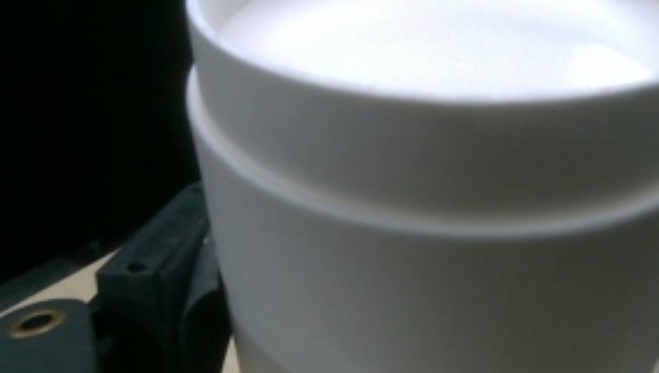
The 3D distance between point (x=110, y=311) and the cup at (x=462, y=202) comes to 5.0 cm.
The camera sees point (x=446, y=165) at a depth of 4.1 cm.
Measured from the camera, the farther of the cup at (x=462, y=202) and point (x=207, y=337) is point (x=207, y=337).
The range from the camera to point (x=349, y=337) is 5.4 cm.
